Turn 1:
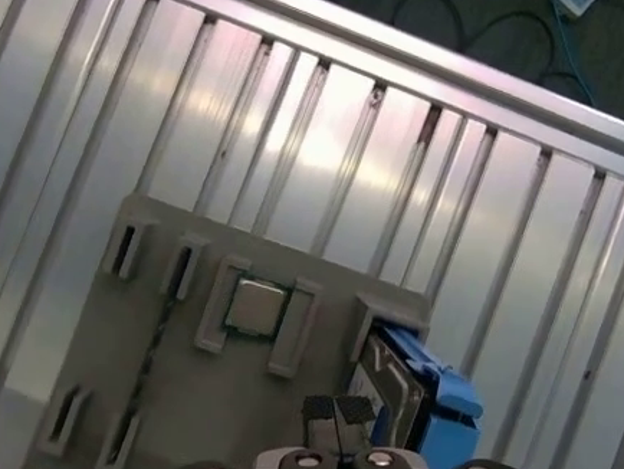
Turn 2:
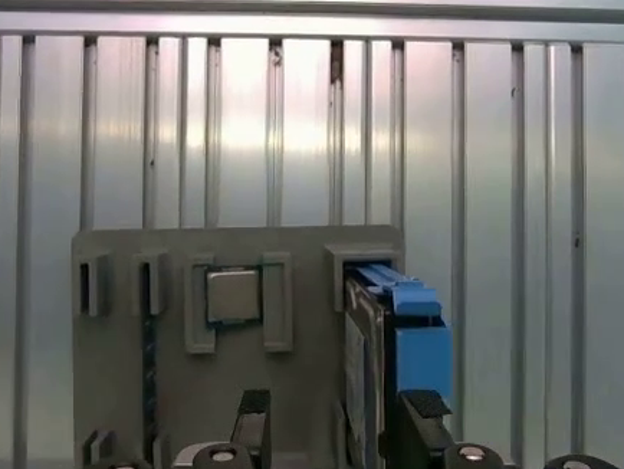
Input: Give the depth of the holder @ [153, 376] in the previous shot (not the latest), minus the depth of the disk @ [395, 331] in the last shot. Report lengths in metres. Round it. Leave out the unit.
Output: 0.15
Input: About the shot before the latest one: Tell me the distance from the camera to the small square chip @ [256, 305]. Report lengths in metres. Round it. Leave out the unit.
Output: 0.35
